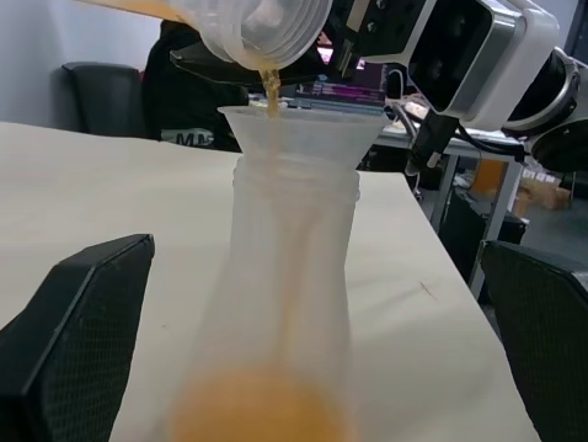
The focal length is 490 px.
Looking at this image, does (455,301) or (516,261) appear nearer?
(516,261)

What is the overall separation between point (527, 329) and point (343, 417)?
0.533 ft

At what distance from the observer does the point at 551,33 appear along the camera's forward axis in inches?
6.55

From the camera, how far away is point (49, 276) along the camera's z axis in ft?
0.235

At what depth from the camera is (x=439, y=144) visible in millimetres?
215

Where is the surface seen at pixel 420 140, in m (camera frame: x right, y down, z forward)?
(0.057, -0.036, 0.222)

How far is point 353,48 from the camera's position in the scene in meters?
0.206

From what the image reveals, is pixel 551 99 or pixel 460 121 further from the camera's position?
pixel 551 99

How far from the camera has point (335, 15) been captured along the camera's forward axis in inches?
7.84

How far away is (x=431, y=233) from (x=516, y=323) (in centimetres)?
43.1

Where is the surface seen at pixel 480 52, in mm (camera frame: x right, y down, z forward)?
(65, -59, 171)

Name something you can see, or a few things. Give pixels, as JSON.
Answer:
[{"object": "clear glossy plastic funnel", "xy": [303, 136]}]

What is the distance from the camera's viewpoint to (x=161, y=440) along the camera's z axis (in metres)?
0.198

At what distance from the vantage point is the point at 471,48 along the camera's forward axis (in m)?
0.175

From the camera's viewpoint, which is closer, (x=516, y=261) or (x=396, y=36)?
(x=516, y=261)

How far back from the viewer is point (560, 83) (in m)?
0.308

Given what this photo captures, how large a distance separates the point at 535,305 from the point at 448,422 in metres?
0.180

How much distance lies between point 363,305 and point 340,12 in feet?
0.679
